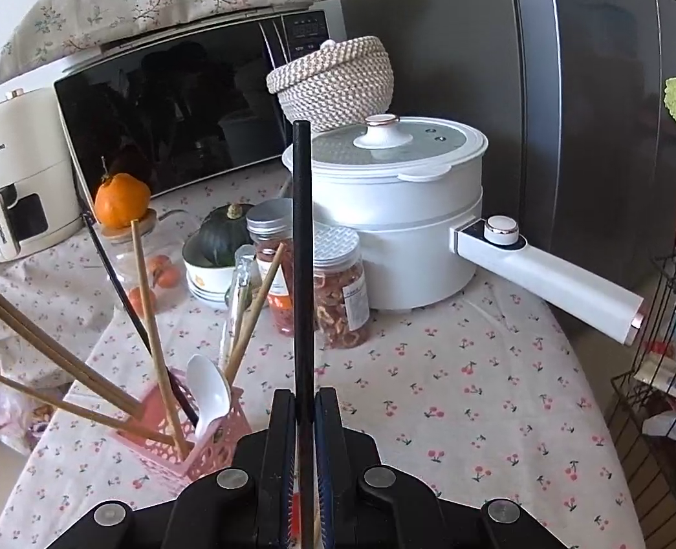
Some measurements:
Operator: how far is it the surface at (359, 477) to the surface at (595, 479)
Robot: Around 11.5 inches.
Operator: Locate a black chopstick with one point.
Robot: (302, 245)
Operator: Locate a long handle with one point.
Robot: (556, 284)
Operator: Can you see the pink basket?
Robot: Yes
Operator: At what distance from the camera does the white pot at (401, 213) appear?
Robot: Around 14.8 inches.
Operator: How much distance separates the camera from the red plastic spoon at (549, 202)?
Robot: I can't find the red plastic spoon in this picture.
